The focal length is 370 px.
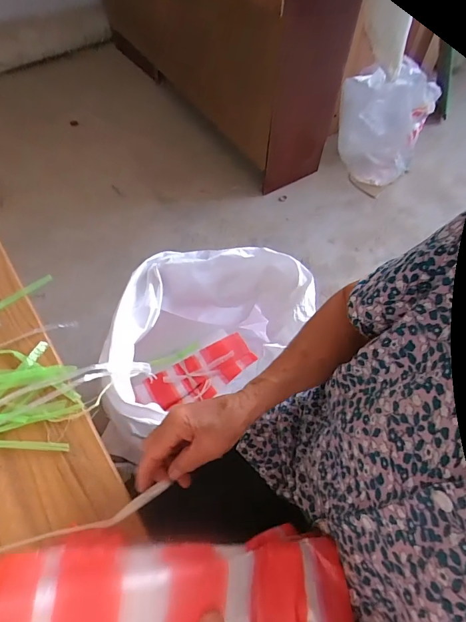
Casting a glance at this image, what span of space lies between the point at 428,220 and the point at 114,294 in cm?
96.1

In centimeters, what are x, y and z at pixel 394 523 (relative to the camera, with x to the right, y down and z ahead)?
(12.4, 16.3, 28.4)

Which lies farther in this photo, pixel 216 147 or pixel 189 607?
pixel 216 147

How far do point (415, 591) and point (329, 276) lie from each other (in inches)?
33.36

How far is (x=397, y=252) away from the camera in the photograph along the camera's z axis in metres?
1.082

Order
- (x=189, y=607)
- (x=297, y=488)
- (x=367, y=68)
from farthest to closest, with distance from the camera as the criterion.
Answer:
(x=367, y=68) > (x=297, y=488) > (x=189, y=607)

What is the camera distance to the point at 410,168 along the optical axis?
1156 millimetres

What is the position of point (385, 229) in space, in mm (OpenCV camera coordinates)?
(459, -245, 1115)

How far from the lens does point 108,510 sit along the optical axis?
394 mm

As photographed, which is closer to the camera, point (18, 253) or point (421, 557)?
point (421, 557)

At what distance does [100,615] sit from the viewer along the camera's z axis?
251 mm

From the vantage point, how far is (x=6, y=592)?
238 mm

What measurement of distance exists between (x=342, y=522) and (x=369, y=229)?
947 mm

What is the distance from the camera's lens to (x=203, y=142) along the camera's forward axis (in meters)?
1.150

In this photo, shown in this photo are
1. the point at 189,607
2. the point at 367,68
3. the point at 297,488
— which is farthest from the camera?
the point at 367,68

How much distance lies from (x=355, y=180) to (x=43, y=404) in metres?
1.080

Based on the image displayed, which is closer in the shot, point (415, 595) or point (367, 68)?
point (415, 595)

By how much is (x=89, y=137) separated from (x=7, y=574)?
1.322 m

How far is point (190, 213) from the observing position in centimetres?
111.7

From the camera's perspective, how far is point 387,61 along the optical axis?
786 mm

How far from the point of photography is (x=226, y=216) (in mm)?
1124

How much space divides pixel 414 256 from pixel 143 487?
33.0 centimetres

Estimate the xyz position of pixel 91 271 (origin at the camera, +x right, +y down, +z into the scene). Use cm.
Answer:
(-41.0, -11.5, 107.5)
